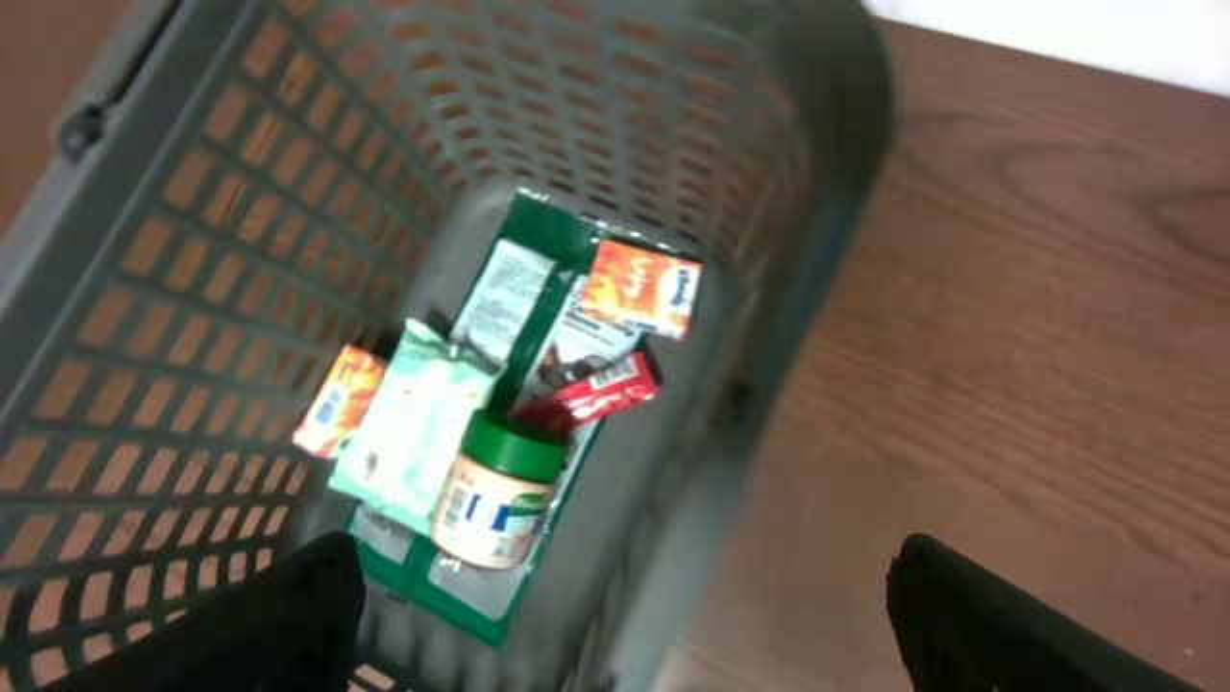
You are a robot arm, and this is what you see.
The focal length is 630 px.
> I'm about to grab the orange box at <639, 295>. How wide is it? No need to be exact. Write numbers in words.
Eight centimetres.
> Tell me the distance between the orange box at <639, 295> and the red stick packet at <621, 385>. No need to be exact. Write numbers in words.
Six centimetres.
